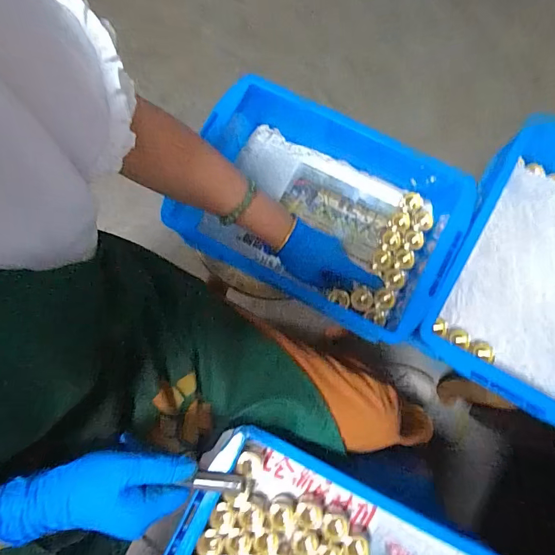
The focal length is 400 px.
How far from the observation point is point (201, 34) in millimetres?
1299

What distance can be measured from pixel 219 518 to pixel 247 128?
532mm

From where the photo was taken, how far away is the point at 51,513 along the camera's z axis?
30.5 centimetres

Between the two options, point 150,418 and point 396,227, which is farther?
point 396,227

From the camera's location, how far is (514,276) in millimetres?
563

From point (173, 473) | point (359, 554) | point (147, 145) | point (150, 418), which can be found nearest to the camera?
point (173, 473)

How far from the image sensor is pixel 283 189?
0.625 metres

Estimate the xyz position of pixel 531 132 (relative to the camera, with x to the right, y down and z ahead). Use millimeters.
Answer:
(346, -198, 552)

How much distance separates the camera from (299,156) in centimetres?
62.5

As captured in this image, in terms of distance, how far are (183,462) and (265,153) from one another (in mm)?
462

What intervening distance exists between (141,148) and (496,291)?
48.9 centimetres

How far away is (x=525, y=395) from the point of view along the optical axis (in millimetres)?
457

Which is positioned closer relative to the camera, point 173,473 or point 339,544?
point 173,473

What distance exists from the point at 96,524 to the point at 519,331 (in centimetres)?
53.5

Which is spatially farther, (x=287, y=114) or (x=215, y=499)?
(x=287, y=114)

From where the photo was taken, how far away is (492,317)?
55.2 cm

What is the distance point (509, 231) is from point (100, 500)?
577 millimetres

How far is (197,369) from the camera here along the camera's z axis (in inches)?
17.88

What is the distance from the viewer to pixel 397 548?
1.601 ft

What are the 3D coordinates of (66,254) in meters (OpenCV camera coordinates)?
(-0.153, -0.017, 0.292)

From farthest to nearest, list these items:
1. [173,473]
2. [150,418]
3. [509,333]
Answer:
[509,333] → [150,418] → [173,473]

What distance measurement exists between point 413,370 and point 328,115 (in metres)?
0.634

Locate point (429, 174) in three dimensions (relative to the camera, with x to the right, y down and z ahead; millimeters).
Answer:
(211, -143, 561)
